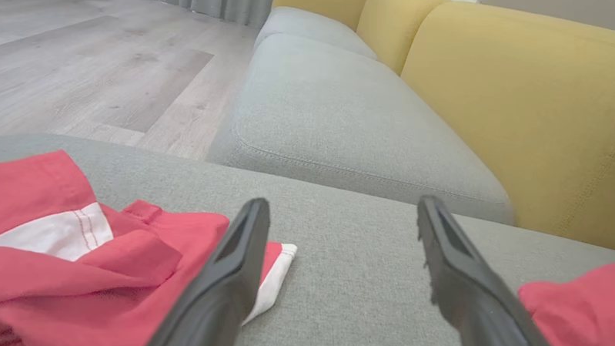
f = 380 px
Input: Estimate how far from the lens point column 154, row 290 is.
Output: Maybe 9.0 in.
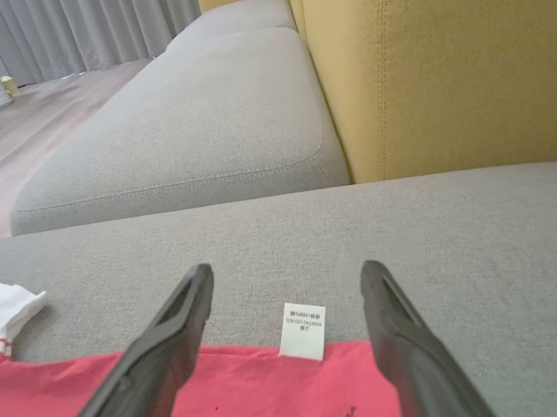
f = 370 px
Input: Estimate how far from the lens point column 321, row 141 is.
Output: Maybe 23.0 in.
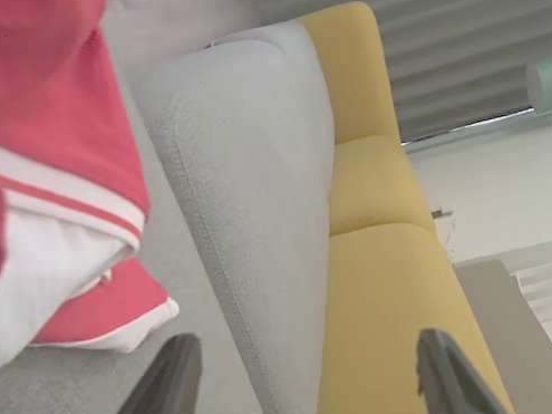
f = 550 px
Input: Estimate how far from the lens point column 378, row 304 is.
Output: Maybe 48.9 in.
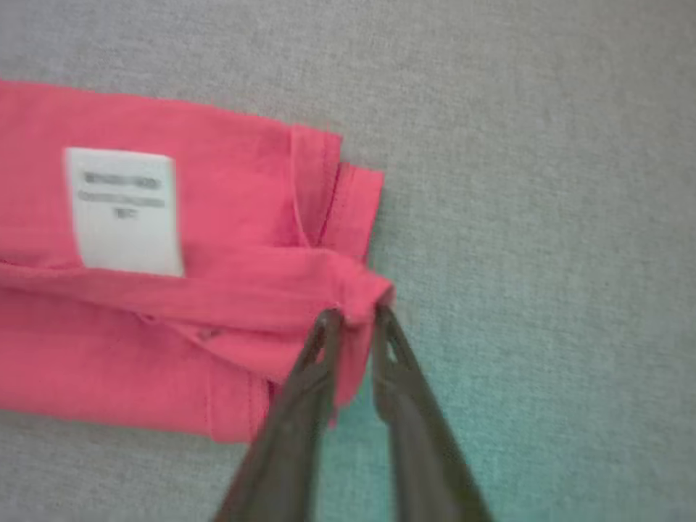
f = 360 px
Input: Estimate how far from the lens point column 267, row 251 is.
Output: Maybe 4.2 in.
